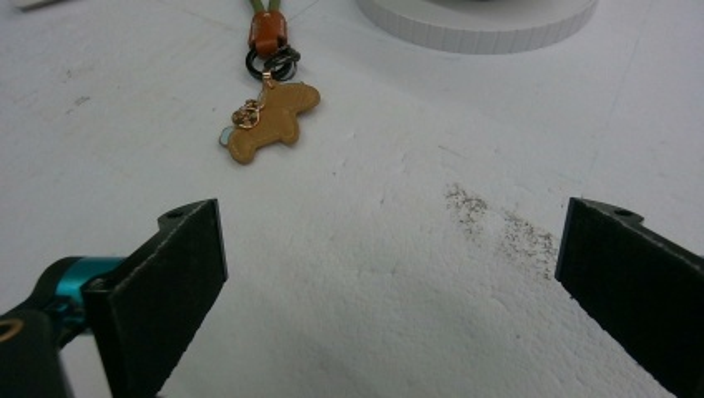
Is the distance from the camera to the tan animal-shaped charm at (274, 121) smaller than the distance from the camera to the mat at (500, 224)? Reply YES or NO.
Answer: NO.
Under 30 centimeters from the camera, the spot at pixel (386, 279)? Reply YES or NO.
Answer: YES.
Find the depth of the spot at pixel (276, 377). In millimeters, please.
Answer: About 123 millimeters.
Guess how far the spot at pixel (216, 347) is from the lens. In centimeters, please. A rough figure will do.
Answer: About 13 centimeters.
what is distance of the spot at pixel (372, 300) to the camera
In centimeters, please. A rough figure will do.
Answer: About 14 centimeters.
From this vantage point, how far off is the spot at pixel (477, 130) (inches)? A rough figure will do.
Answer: About 7 inches.
